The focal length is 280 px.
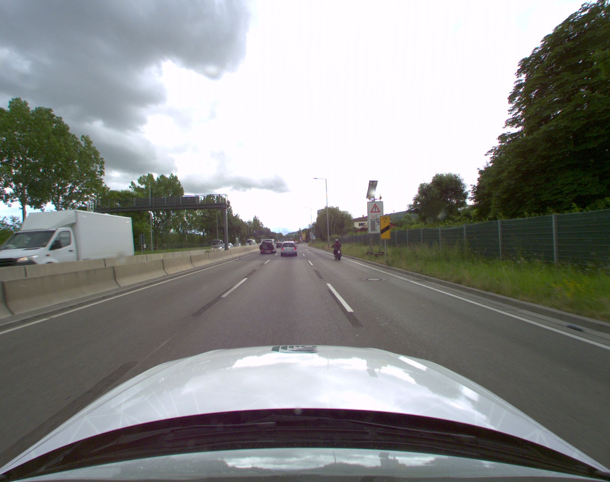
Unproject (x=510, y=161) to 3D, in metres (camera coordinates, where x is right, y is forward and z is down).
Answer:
(11.44, 16.22, -4.41)

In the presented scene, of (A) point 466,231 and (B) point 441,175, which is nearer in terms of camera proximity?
(A) point 466,231

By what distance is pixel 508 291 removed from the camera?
7186 millimetres

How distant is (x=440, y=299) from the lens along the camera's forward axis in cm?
728

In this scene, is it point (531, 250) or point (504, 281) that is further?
point (531, 250)

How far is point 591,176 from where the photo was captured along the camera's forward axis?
1510cm

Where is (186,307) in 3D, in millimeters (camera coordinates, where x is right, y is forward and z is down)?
(-2851, 6455, 1573)

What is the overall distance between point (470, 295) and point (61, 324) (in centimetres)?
954

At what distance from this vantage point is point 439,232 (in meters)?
17.7

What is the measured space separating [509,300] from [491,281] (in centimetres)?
147

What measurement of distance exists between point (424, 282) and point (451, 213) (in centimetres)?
2358

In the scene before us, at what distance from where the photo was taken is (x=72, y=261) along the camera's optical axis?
446 inches

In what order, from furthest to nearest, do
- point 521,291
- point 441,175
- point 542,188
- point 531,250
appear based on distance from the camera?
point 441,175 > point 542,188 > point 531,250 > point 521,291

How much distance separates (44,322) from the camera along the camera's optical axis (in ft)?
17.1

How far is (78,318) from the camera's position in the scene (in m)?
5.47

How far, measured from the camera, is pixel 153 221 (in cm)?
5997

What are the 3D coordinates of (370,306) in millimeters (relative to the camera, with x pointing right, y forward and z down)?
(1495, 6575, 1500)

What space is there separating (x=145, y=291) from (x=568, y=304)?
10.7 metres

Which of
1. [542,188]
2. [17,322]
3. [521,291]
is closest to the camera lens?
[17,322]

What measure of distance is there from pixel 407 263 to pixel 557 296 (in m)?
7.87

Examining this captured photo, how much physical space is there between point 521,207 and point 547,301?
43.8 feet

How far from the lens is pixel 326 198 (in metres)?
43.8

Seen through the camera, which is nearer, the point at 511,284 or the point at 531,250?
the point at 511,284
